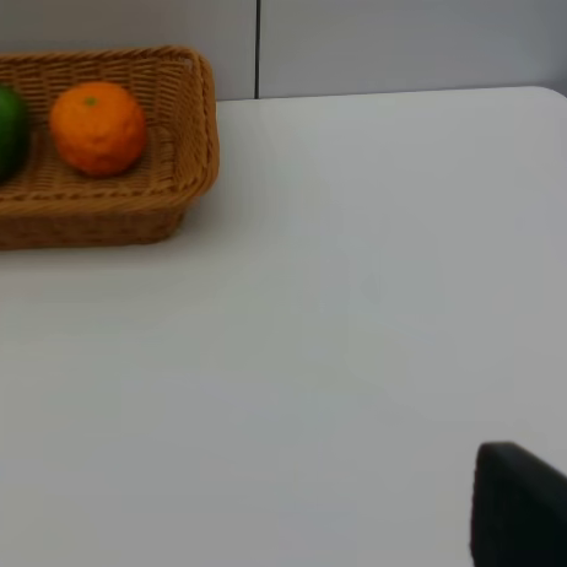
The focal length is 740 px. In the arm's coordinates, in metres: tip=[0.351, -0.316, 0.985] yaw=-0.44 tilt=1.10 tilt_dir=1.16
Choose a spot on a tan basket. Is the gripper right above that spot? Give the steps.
Tan basket: at (17, 221)
Spot straight below the gripper: below the picture
Error right in the picture ≈ -0.141 m
Error up in the picture ≈ 0.318 m
Picture right, in the arm's axes = (cos(yaw), sin(yaw)) = (cos(-0.44), sin(-0.44)) = (0.905, -0.426)
Picture up, in the arm's axes = (-sin(yaw), cos(yaw)) = (0.426, 0.905)
Move = error right × picture right + error up × picture up = -0.141 × (0.905, -0.426) + 0.318 × (0.426, 0.905) = (0.008, 0.348) m
Goal = tip + move = (0.351, -0.316) + (0.008, 0.348) = (0.359, 0.032) m
Length of the move = √(0.008² + 0.348²) = 0.348 m
Lined up (within 0.02 m)? 0.348 ≥ 0.02, so no
